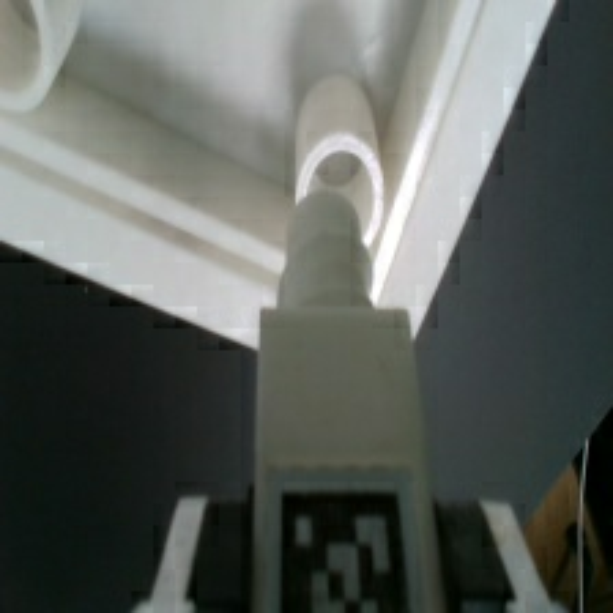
> The surface at x=50, y=190 and the surface at x=181, y=113: distance, in centimetres?
4.9 cm
> The surface at x=280, y=162 and the surface at x=537, y=370: distance, in centimetres?
15.5 cm
> The surface at x=540, y=463 and the surface at x=433, y=171: distance, in centimetres?
16.7 cm
> Which has more distance from the camera: the surface at x=50, y=190 or the surface at x=280, y=162?
the surface at x=280, y=162
> What distance separates the surface at x=181, y=113 from the camera, in centimetres?
17.1 cm
> Taking 54 cm as the threshold, is the surface at x=102, y=447 beyond it from the camera? (Y/N)
N
> From where this photo was taken, how far away is the surface at x=433, y=171, in centimetres?
15.6 cm
> Estimate how far from the lens the surface at x=537, y=370 is. (in centimetres)
23.4 cm
